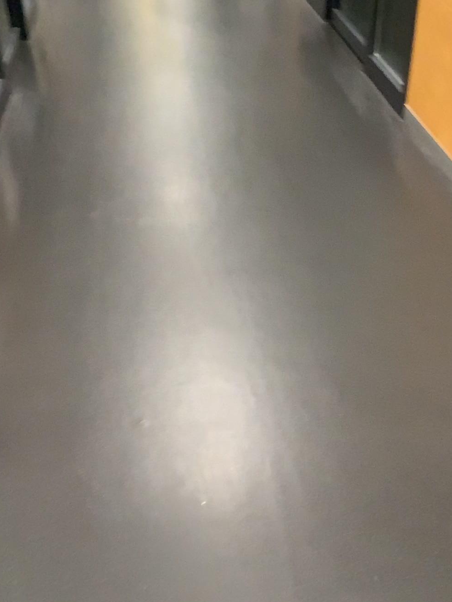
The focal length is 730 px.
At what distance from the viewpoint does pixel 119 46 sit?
402 cm

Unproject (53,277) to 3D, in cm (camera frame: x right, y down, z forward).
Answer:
(-55, -8, 235)

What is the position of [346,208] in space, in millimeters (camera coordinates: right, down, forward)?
(441, -337, 2658)

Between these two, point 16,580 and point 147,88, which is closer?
point 16,580

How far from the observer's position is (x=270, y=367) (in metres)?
1.98

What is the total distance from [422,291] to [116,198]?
1185 millimetres

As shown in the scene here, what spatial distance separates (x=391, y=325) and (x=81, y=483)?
973 mm

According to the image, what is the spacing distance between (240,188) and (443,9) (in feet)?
3.36

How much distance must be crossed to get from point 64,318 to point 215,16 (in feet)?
9.99

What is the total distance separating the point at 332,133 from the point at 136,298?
1.38 metres

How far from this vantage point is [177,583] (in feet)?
4.85

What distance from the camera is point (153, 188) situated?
9.17 ft

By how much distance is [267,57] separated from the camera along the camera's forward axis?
157 inches

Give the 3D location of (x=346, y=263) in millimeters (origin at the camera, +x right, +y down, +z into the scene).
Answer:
(394, -122, 2390)

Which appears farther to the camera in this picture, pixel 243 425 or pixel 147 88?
pixel 147 88

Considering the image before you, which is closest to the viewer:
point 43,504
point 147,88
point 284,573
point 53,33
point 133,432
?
point 284,573

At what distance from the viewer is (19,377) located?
1.97 meters

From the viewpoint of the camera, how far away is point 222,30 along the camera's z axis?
14.2ft

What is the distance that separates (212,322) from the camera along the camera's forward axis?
215 cm

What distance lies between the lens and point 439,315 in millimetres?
2142

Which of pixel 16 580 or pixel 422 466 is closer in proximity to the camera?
pixel 16 580

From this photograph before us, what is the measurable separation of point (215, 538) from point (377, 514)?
349 millimetres

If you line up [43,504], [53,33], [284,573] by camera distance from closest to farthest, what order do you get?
[284,573], [43,504], [53,33]
